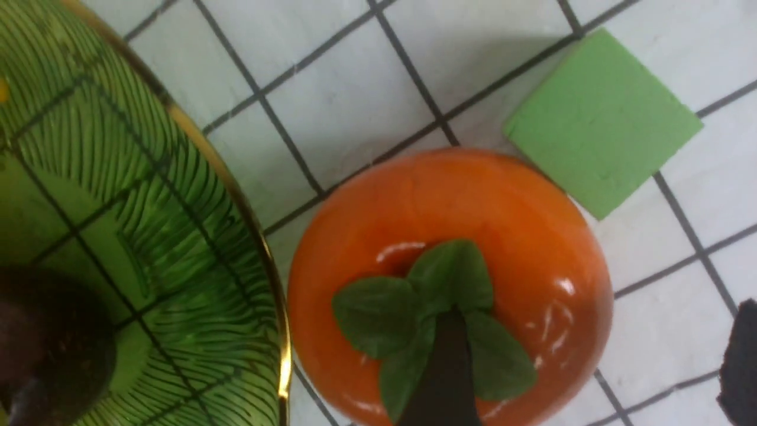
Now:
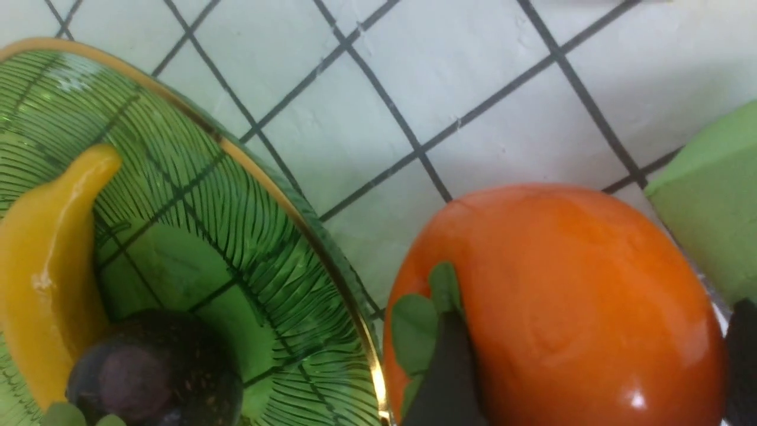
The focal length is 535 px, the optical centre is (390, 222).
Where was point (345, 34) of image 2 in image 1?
out of view
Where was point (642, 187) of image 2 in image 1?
[446, 132]
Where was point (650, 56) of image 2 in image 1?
[449, 16]
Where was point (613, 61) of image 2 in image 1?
[421, 19]
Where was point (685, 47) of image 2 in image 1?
[475, 10]
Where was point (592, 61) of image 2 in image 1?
[404, 17]
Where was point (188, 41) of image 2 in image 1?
out of view
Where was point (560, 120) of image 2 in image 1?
[380, 69]
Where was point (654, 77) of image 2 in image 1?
[453, 34]
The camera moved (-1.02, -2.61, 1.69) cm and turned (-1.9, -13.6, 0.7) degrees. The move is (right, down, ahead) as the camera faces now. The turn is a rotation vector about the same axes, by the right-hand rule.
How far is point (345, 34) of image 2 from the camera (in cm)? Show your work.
In image 1: out of view, so can't triangulate
Depth ~ 16.2 cm
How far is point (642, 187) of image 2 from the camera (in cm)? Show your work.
In image 1: (446, 132)
Lens distortion: small
With the camera's turn undone = (446, 132) rotated by (1.9, 13.6, -0.7) degrees = (580, 106)
Parallax in y = 106 - 187 = -81 px
Pixels from centre = 106 - 222 = -116 px
Depth = (focal length * move down - pixels from centre * move ahead) / parallax = (535 * (-2.61) - (-116) * 1.69) / (-81) = (-1396.35 - (-196.04)) / (-81) = -1200.31 / (-81) = 14.8 cm
